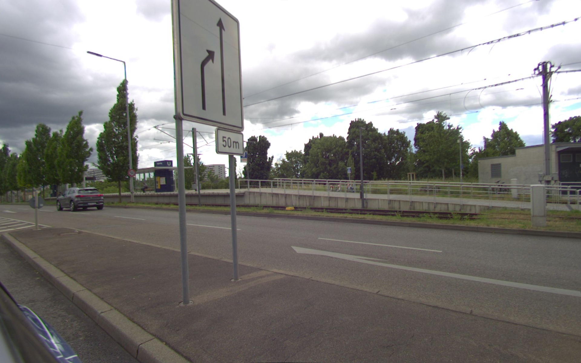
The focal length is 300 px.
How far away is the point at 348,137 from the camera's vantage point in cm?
4458

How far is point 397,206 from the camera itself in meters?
16.8

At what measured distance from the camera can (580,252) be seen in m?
5.96

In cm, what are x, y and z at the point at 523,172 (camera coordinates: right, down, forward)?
(1997, -68, 2537)

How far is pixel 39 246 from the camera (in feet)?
23.2

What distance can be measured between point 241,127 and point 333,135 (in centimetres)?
4408

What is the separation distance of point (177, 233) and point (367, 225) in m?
6.29

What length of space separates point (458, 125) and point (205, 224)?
27529 millimetres

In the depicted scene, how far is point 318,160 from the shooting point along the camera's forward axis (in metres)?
43.7

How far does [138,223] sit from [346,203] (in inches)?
459

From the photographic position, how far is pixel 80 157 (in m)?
32.7

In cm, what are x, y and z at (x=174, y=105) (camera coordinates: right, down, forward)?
(-123, -80, 333)

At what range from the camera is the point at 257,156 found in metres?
60.4

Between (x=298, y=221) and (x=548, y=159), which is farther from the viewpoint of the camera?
(x=548, y=159)

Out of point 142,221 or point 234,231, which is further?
point 142,221

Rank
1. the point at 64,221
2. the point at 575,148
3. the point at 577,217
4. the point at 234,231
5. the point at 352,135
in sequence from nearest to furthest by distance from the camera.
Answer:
the point at 234,231 < the point at 577,217 < the point at 64,221 < the point at 575,148 < the point at 352,135

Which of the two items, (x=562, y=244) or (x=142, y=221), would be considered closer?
(x=562, y=244)

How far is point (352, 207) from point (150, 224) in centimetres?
1145

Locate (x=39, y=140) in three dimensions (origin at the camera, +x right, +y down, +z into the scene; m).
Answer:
(-31.54, -4.92, 38.57)

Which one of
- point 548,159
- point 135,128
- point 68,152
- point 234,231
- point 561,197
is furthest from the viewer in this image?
point 68,152

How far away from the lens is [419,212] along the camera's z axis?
14.8 metres

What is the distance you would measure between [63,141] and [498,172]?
43.9 m

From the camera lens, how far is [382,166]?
4380cm
